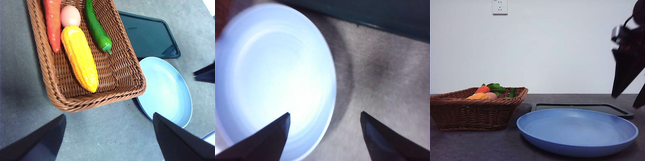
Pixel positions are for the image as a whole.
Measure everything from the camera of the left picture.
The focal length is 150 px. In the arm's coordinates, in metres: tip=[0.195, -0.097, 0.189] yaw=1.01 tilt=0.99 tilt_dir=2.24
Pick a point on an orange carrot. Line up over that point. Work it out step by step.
Orange carrot: at (53, 20)
Going straight down, the gripper lands at: (64, 147)
Error right in the picture ~ -0.067 m
Error up in the picture ~ 0.217 m
Picture right, in the arm's axes = (cos(yaw), sin(yaw)) = (cos(1.01), sin(1.01)) = (0.532, 0.847)
Picture up, in the arm's axes = (-sin(yaw), cos(yaw)) = (-0.847, 0.532)
Move = error right * picture right + error up * picture up = -0.067 * (0.532, 0.847) + 0.217 * (-0.847, 0.532) = (-0.219, 0.059) m
Goal = tip + move = (0.195, -0.097) + (-0.219, 0.059) = (-0.024, -0.038) m
Length of the move = sqrt((-0.219)**2 + 0.059**2) = 0.227 m
Lined up before moving (within 0.02 m)? 0.227 >= 0.02, so no
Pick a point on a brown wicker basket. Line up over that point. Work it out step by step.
Brown wicker basket: at (100, 100)
Going straight down, the gripper lands at: (64, 147)
Error right in the picture ~ 0.033 m
Error up in the picture ~ 0.063 m
Picture right, in the arm's axes = (cos(yaw), sin(yaw)) = (cos(1.01), sin(1.01)) = (0.532, 0.847)
Picture up, in the arm's axes = (-sin(yaw), cos(yaw)) = (-0.847, 0.532)
Move = error right * picture right + error up * picture up = 0.033 * (0.532, 0.847) + 0.063 * (-0.847, 0.532) = (-0.036, 0.061) m
Goal = tip + move = (0.195, -0.097) + (-0.036, 0.061) = (0.159, -0.036) m
Length of the move = sqrt((-0.036)**2 + 0.061**2) = 0.071 m
Lined up before moving (within 0.02 m)? 0.071 >= 0.02, so no
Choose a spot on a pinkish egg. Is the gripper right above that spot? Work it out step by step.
Pinkish egg: at (70, 16)
Going straight down, the gripper lands at: (64, 147)
Error right in the picture ~ -0.037 m (measured parallel to the ground, though from here the point appears right of the landing spot)
Error up in the picture ~ 0.244 m
Picture right, in the arm's axes = (cos(yaw), sin(yaw)) = (cos(1.01), sin(1.01)) = (0.532, 0.847)
Picture up, in the arm's axes = (-sin(yaw), cos(yaw)) = (-0.847, 0.532)
Move = error right * picture right + error up * picture up = -0.037 * (0.532, 0.847) + 0.244 * (-0.847, 0.532) = (-0.226, 0.098) m
Goal = tip + move = (0.195, -0.097) + (-0.226, 0.098) = (-0.031, 0.001) m
Length of the move = sqrt((-0.226)**2 + 0.098**2) = 0.246 m
Lined up (within 0.02 m)? 0.246 >= 0.02, so no
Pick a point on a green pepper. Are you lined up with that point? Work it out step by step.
Green pepper: at (95, 29)
Going straight down, the gripper lands at: (64, 147)
Error right in the picture ~ 0.023 m
Error up in the picture ~ 0.251 m
Picture right, in the arm's axes = (cos(yaw), sin(yaw)) = (cos(1.01), sin(1.01)) = (0.532, 0.847)
Picture up, in the arm's axes = (-sin(yaw), cos(yaw)) = (-0.847, 0.532)
Move = error right * picture right + error up * picture up = 0.023 * (0.532, 0.847) + 0.251 * (-0.847, 0.532) = (-0.200, 0.153) m
Goal = tip + move = (0.195, -0.097) + (-0.200, 0.153) = (-0.005, 0.056) m
Length of the move = sqrt((-0.200)**2 + 0.153**2) = 0.252 m
Lined up (within 0.02 m)? 0.252 >= 0.02, so no
